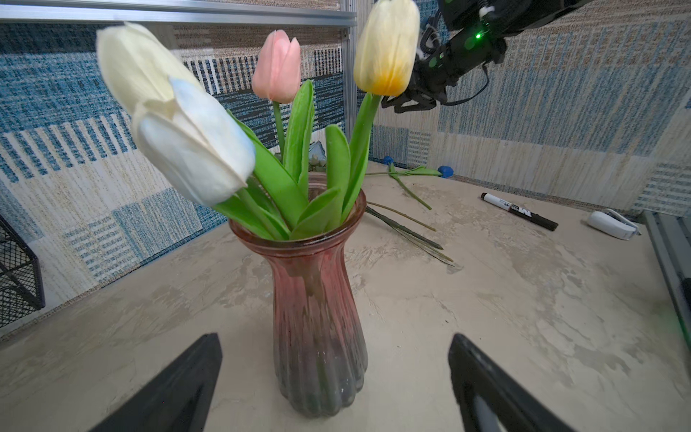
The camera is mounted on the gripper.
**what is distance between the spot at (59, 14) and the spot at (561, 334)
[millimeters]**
735 mm

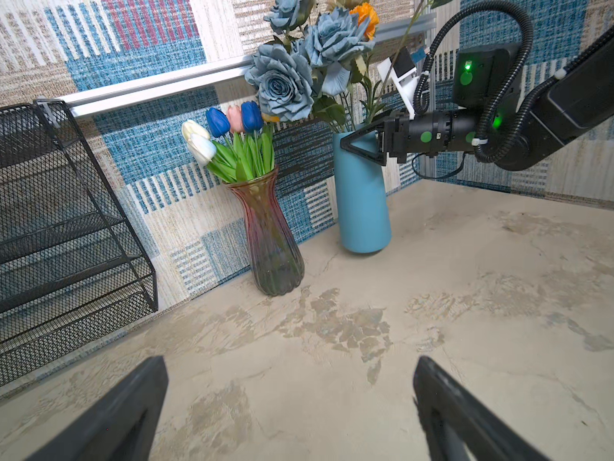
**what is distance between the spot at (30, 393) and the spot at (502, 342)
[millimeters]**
708 mm

